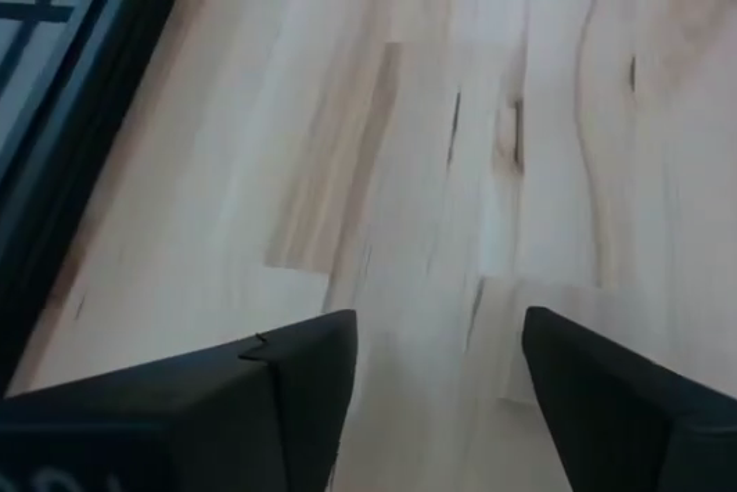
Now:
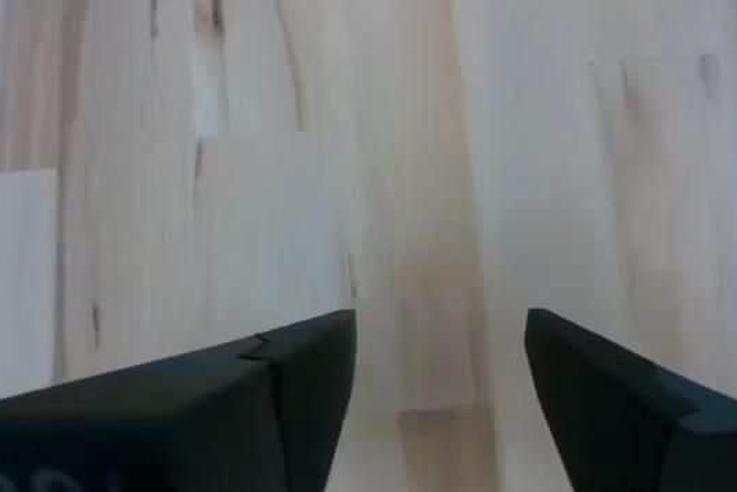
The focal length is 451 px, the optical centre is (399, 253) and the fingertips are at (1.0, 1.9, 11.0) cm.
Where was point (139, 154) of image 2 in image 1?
[414, 280]
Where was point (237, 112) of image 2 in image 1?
[527, 255]
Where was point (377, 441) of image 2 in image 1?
out of view
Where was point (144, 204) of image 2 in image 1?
[412, 337]
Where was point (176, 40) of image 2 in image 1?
[471, 168]
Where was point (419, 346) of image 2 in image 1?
out of view
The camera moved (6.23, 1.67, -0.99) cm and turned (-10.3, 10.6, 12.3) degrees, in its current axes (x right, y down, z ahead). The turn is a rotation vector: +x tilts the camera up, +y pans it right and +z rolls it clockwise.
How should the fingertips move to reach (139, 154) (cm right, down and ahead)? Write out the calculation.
Match in image 1: (414, 280)
Lens distortion: small
Corrected for the turn = (414, 280) rotated by (10.3, -10.6, -12.3) degrees = (327, 204)
Parallax in x = 327 - 139 = 188 px
Pixels from centre = 327 - 399 = -72 px
Depth = (focal length * move right - pixels from centre * move ahead) / parallax = (451 * 6.23 - (-72) * (-0.99)) / 188 = (2809.73 - 71.28) / 188 = 2738.45 / 188 = 14.6 cm
Right of the camera = (x - centre x) * depth / focal length = (139 - 399) * 14.6 / 451 = -8.4 cm
Down from the camera = (y - centre y) * depth / focal length = (154 - 253) * 14.6 / 451 = -3.2 cm
From the fingertips = (right, down, depth) - fingertips = (-8.4, -3.2, 14.6) - (1.0, 1.9, 11.0) = (-9.4, -5.1, 3.6) cm
Is that point where the fingertips would close? no
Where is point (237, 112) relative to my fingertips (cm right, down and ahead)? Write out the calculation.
Match in image 1: (527, 255)
Lens distortion: small
Corrected for the turn = (527, 255) rotated by (10.3, -10.6, -12.3) degrees = (431, 157)
Parallax in x = 431 - 237 = 194 px
Pixels from centre = 431 - 399 = 32 px
Depth = (focal length * move right - pixels from centre * move ahead) / parallax = (451 * 6.23 - 32 * (-0.99)) / 194 = (2809.73 - (-31.68)) / 194 = 2841.41 / 194 = 14.6 cm
Right of the camera = (x - centre x) * depth / focal length = (237 - 399) * 14.6 / 451 = -5.2 cm
Down from the camera = (y - centre y) * depth / focal length = (112 - 253) * 14.6 / 451 = -4.6 cm
From the fingertips = (right, down, depth) - fingertips = (-5.2, -4.6, 14.6) - (1.0, 1.9, 11.0) = (-6.2, -6.5, 3.6) cm
Is that point where the fingertips would close? no
